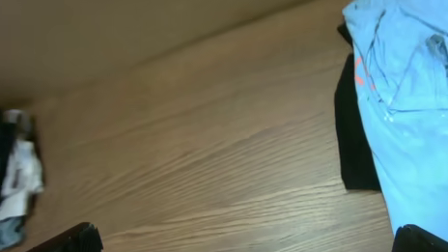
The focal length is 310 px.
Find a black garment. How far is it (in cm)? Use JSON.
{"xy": [359, 176], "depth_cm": 50.2}
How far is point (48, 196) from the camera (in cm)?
67.2
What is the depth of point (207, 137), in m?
0.617
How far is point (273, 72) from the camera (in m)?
0.630
